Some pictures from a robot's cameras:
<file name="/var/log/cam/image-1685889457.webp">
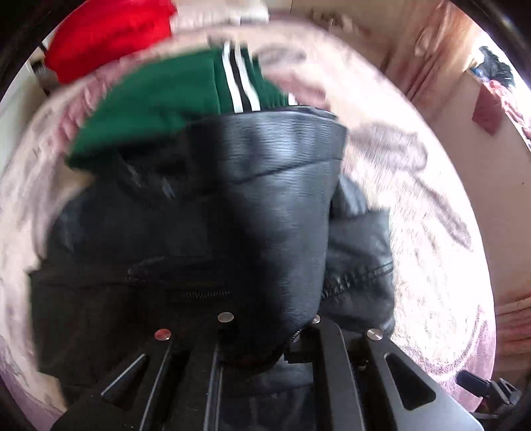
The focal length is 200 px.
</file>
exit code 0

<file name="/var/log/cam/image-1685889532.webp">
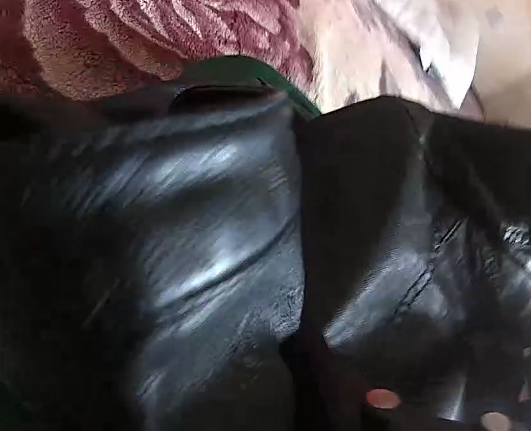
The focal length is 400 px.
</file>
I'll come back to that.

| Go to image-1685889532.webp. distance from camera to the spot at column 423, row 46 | 765 millimetres |
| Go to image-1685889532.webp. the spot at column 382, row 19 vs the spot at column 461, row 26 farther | The spot at column 461, row 26 |
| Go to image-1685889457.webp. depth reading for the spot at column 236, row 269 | 71 millimetres |
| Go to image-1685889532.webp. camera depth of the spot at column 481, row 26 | 973 millimetres |
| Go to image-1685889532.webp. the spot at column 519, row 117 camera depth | 1145 millimetres |
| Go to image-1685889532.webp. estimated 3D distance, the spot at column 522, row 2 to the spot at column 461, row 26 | 290 millimetres |
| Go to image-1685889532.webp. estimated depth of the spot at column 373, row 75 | 489 millimetres |
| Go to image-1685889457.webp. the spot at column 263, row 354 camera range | 87 millimetres |
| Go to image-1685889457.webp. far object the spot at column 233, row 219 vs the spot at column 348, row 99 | The spot at column 348, row 99 |
